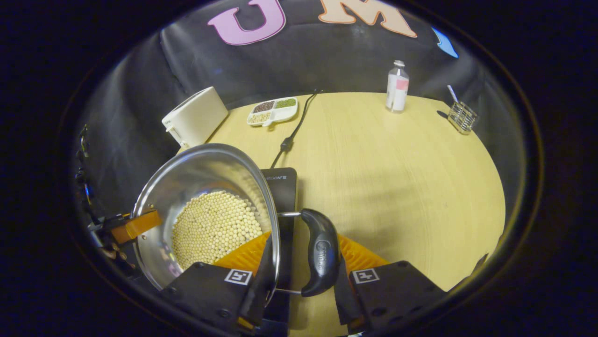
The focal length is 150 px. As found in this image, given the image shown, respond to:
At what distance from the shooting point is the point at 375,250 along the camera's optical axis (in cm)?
16.8

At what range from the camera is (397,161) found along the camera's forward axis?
25.5 centimetres

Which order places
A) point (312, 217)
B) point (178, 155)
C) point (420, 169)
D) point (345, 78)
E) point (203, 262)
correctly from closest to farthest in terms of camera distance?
1. point (312, 217)
2. point (203, 262)
3. point (178, 155)
4. point (420, 169)
5. point (345, 78)

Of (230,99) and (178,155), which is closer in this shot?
(178,155)

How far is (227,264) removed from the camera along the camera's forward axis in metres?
0.07

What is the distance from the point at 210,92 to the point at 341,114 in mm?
419

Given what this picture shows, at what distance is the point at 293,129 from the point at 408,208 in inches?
12.76

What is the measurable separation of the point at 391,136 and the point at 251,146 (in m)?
0.34

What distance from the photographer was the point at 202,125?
0.36 meters

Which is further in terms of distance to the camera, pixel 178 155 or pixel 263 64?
pixel 263 64

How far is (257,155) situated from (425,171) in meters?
0.37

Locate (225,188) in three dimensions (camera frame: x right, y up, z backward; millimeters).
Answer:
(-111, -26, -205)

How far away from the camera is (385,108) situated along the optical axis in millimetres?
373

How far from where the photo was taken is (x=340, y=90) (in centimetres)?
47.8

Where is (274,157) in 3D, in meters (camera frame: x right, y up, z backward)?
(-0.054, 0.036, -0.314)

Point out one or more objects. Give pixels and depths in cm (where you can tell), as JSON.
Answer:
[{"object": "pot", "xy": [187, 173], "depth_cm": 18.7}, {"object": "black induction cooktop", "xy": [281, 184], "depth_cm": 20.8}, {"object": "round wooden table", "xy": [397, 178], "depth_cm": 23.4}, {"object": "bottle", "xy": [397, 86], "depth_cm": 27.1}, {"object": "wire holder", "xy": [462, 116]}, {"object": "white toaster", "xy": [196, 117], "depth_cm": 32.6}]

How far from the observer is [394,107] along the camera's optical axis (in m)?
0.33

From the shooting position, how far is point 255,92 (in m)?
0.49
